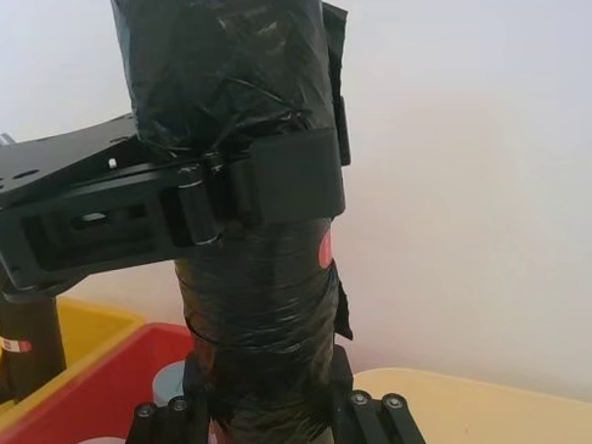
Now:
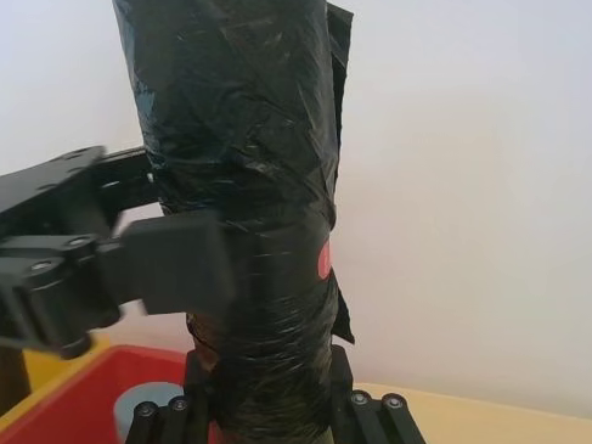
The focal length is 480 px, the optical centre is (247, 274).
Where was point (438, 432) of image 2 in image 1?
[479, 421]
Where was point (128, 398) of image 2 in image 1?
[164, 375]
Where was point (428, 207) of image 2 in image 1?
[479, 188]
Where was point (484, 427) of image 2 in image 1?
[529, 417]
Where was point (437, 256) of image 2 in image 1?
[486, 239]
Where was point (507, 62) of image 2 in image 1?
[576, 33]
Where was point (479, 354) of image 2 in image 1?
[526, 343]
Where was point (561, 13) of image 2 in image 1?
out of view
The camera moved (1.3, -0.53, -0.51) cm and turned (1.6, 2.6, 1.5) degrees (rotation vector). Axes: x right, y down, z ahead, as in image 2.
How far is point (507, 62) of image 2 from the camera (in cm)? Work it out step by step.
Match in image 1: (576, 33)
Lens distortion: small
Corrected for the turn = (576, 33) rotated by (-1.6, -2.6, -1.5) degrees = (535, 48)
Shift in x = 535 - 507 = 28 px
Pixels from centre = 535 - 247 = 288 px
Depth = (focal length * move right - pixels from centre * move ahead) / shift = (480 * 1.3 - 288 * (-0.51)) / 28 = (624 - (-146.88)) / 28 = 770.88 / 28 = 27.5 cm
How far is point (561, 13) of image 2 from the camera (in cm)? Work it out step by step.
Match in image 1: out of view, so can't triangulate
Depth ~ 25.3 cm
